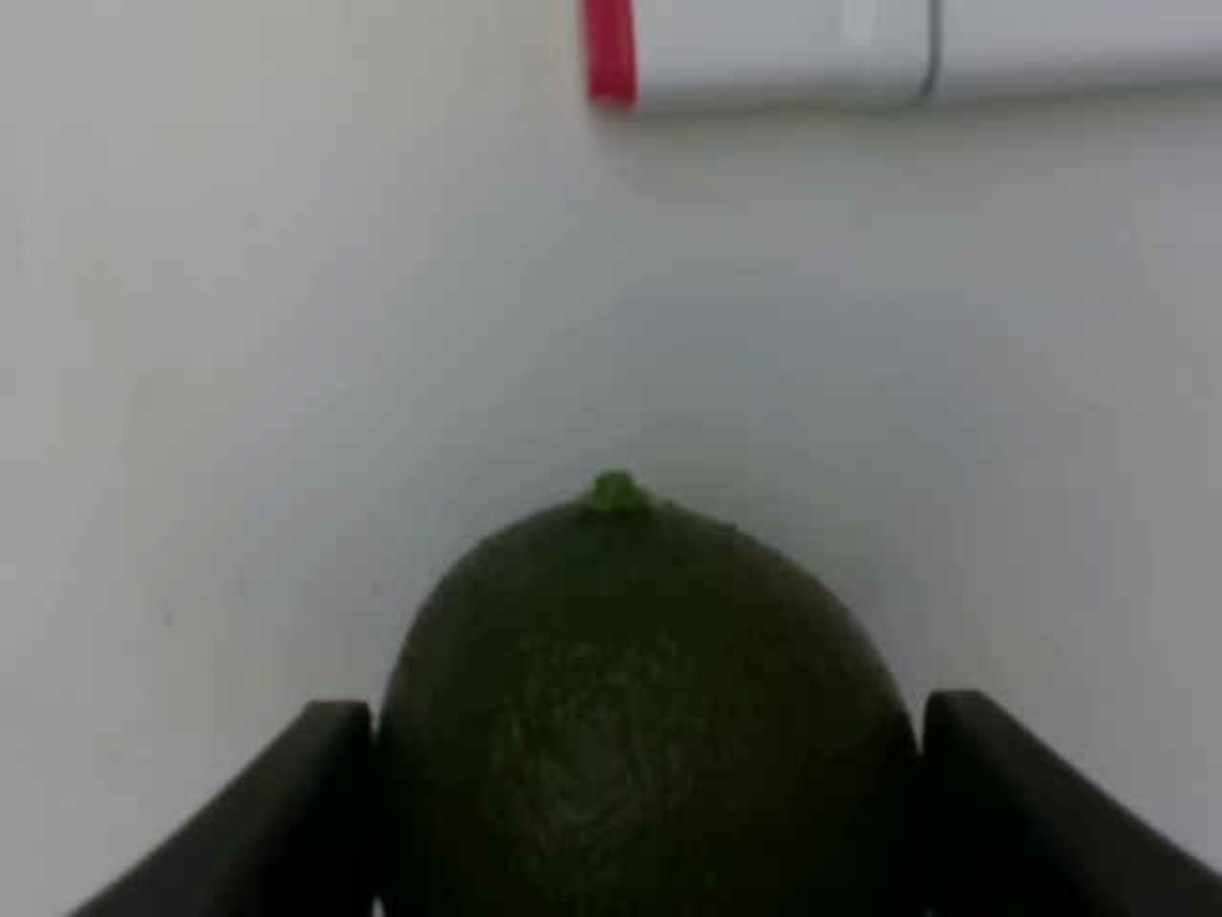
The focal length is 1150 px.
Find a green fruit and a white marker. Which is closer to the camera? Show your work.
Green fruit: pixel (638, 690), depth ≈ 9.7 cm
White marker: pixel (766, 46), depth ≈ 13.0 cm
Comparison: 9.7 < 13.0
Answer: green fruit
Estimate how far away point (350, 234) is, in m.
0.138
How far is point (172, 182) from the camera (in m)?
0.134
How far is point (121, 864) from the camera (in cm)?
15.6
